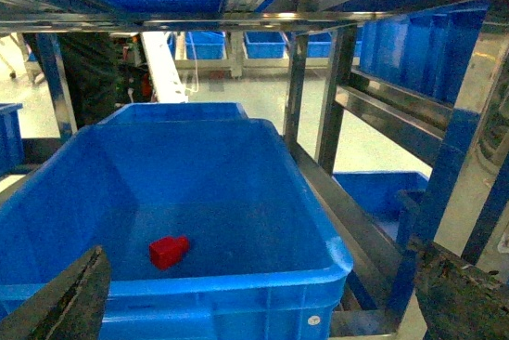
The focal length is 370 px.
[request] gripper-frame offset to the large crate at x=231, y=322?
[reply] 0.6 cm to the left, 16.4 cm down, 11.5 cm forward
